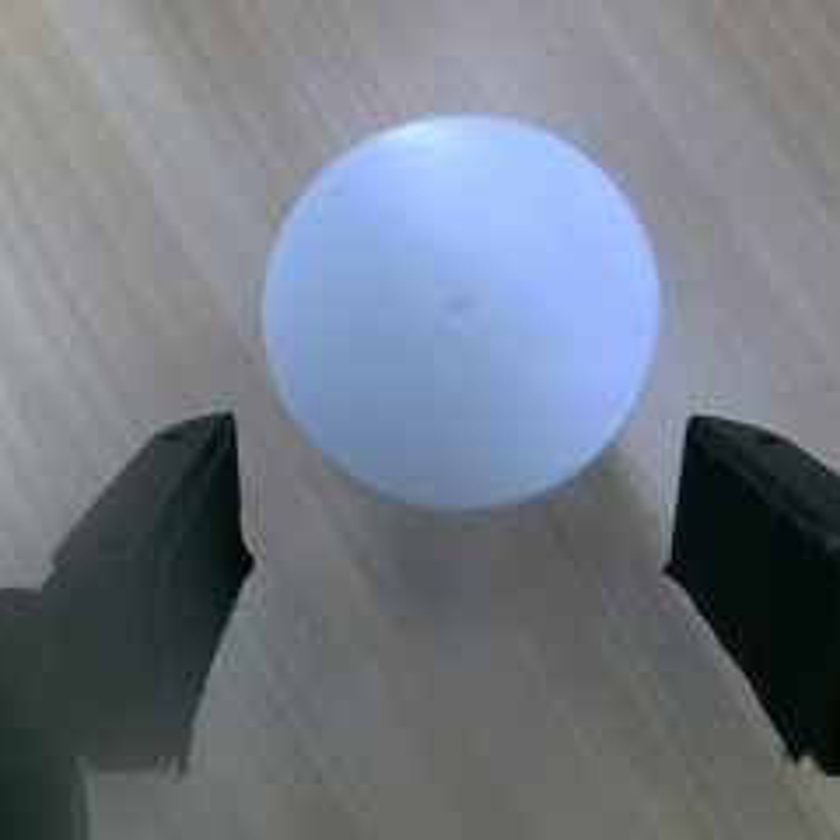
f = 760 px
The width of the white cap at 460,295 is 4.0 centimetres.
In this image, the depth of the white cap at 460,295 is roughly 7.8 centimetres.
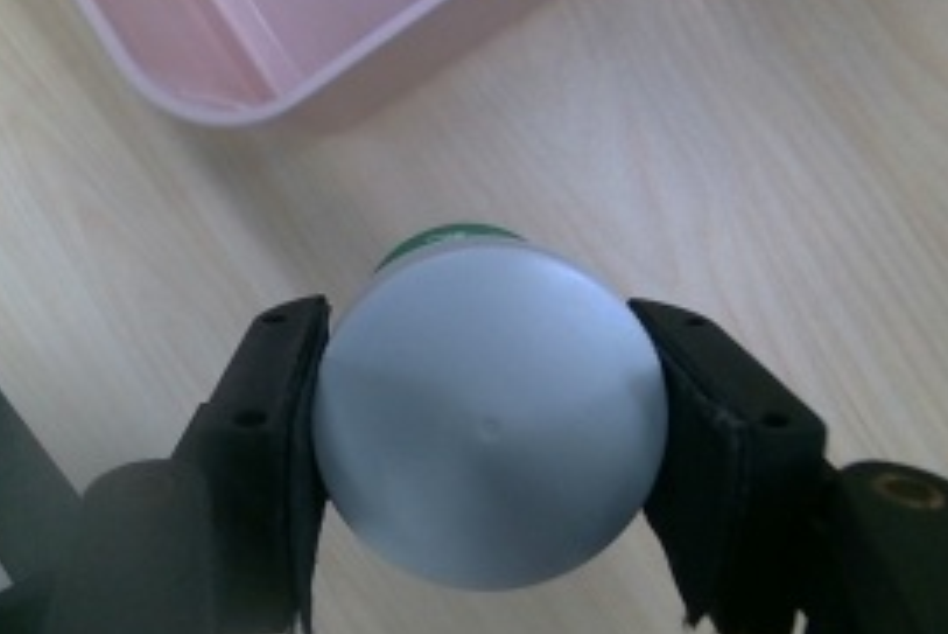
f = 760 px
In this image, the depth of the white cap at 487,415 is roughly 8.3 centimetres.
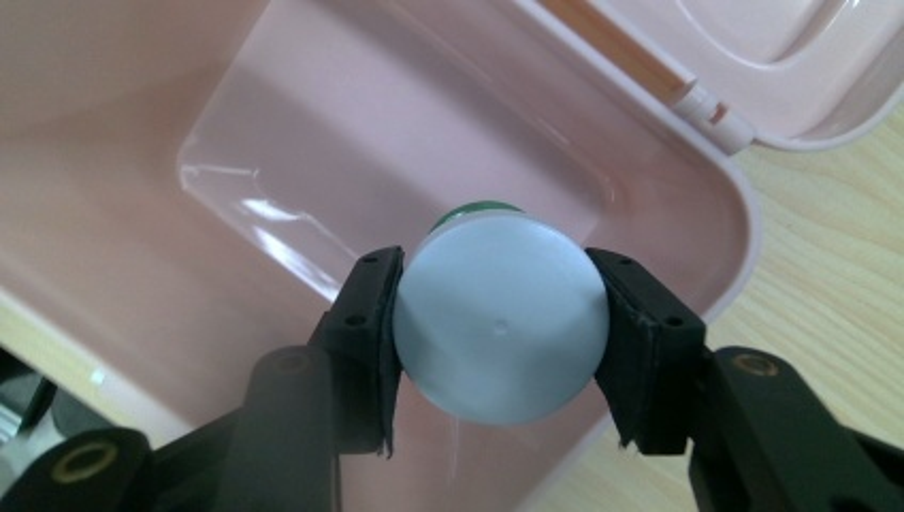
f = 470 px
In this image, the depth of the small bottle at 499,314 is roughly 8.5 centimetres.
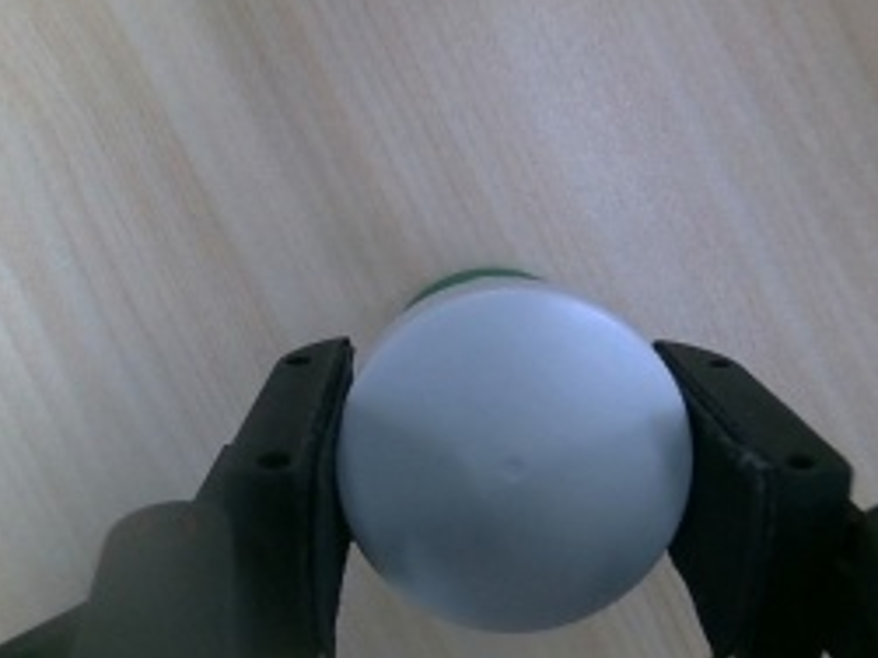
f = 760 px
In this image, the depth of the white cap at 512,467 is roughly 8.2 centimetres.
